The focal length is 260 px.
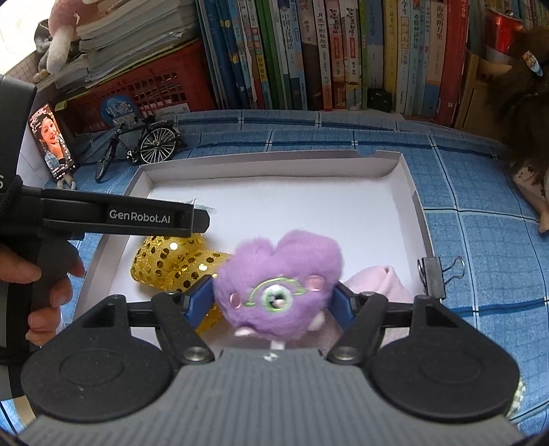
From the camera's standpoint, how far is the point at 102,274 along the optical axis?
0.214 metres

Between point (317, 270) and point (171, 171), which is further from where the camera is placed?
point (171, 171)

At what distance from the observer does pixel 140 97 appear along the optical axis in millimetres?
343

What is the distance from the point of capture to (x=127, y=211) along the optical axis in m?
0.115

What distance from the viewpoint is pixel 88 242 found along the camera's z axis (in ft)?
0.874

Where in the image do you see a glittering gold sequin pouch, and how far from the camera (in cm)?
[172,264], 19.6 cm

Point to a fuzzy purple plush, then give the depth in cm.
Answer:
(278, 274), 11.4 cm

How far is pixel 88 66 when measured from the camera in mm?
257

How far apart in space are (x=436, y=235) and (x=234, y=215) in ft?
0.649

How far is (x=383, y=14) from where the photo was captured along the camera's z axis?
23.4 centimetres

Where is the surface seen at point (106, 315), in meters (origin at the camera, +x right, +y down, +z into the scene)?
(-0.058, 0.034, 0.071)

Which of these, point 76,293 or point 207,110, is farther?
point 207,110

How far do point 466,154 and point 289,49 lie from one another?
0.921 feet

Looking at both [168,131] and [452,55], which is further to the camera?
[168,131]

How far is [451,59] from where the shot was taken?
0.233 metres

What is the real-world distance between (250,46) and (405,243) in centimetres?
30.0

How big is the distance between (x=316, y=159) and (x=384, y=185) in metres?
0.076

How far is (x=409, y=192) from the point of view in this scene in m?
0.208

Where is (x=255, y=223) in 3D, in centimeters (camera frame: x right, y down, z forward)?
(-1.6, 0.4, 24.4)
